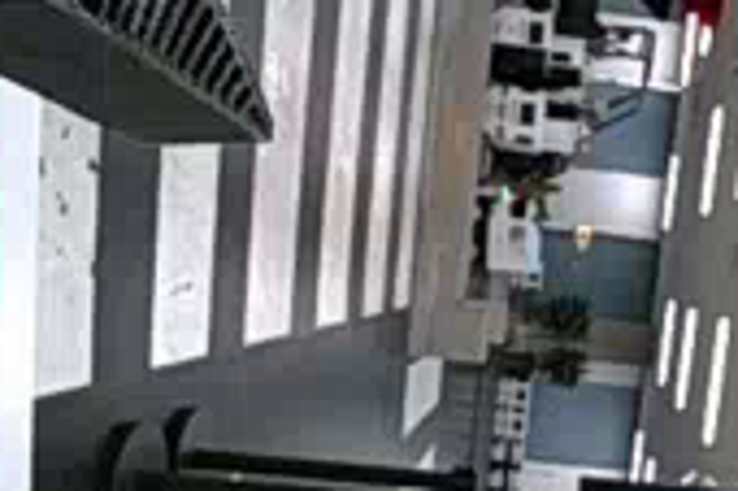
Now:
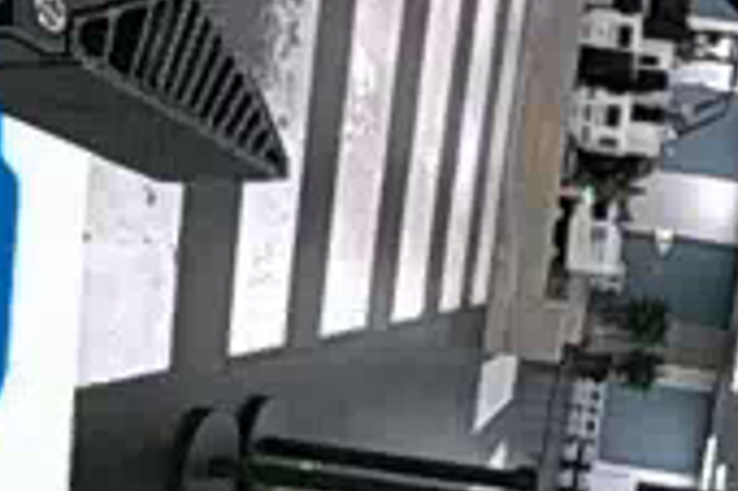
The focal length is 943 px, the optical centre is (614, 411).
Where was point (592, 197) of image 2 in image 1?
[510, 196]
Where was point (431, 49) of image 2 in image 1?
[344, 50]
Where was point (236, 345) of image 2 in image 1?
[159, 357]
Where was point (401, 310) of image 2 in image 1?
[325, 316]
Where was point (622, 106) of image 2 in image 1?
[536, 103]
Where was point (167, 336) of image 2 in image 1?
[87, 351]
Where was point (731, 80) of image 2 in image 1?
[643, 76]
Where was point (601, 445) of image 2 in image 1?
[528, 444]
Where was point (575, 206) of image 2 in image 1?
[493, 205]
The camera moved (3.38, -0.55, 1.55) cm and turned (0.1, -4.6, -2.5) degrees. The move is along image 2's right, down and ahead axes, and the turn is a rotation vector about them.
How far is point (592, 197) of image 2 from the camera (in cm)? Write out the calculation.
In image 1: (510, 196)
Lens distortion: small
Corrected for the turn = (510, 196) rotated by (-0.1, 4.6, 2.5) degrees = (595, 196)
Shift in x = 595 - 592 = 3 px, too small to triangulate
Estimated depth ≈ 729.3 cm
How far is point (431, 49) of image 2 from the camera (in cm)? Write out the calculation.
In image 1: (344, 50)
Lens distortion: small
Corrected for the turn = (344, 50) rotated by (-0.1, 4.6, 2.5) degrees = (440, 49)
Shift in x = 440 - 431 = 9 px, too small to triangulate
Estimated depth ≈ 390.4 cm
